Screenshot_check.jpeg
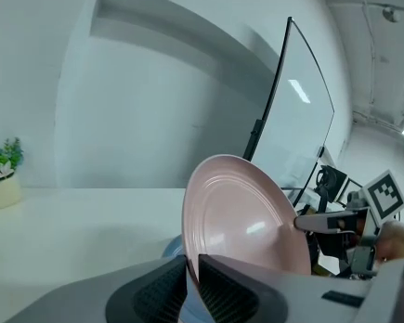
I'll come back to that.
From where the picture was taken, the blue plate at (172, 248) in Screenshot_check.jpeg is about 0.240 m away.
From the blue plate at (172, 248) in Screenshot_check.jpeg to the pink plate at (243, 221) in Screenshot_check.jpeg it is 0.168 m.
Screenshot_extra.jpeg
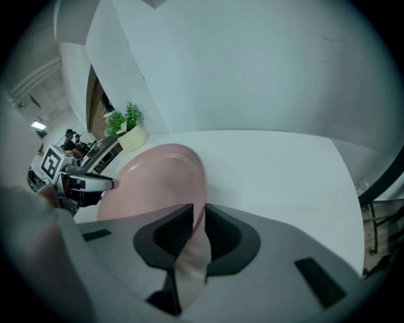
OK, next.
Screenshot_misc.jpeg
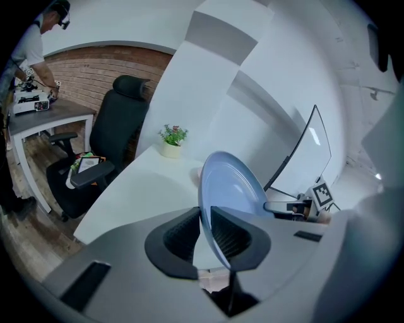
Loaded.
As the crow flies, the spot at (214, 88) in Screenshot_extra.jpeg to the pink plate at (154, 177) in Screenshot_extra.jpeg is 0.255 m.
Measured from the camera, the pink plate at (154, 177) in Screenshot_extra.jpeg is 0.183 m away.
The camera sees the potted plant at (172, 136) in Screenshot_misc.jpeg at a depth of 0.486 m.
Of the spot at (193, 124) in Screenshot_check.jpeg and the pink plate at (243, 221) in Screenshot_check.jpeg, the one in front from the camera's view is the pink plate at (243, 221) in Screenshot_check.jpeg.
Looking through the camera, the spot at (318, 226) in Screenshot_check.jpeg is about 0.184 m away.
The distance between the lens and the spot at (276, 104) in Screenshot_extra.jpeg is 0.185 m.
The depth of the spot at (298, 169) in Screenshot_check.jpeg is 1.021 m.
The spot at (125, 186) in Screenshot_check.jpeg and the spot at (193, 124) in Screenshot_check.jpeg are 0.481 m apart.
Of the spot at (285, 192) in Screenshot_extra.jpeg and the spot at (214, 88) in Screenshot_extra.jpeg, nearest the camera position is the spot at (285, 192) in Screenshot_extra.jpeg.
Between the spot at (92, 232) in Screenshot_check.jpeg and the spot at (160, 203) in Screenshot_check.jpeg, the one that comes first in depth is the spot at (92, 232) in Screenshot_check.jpeg.
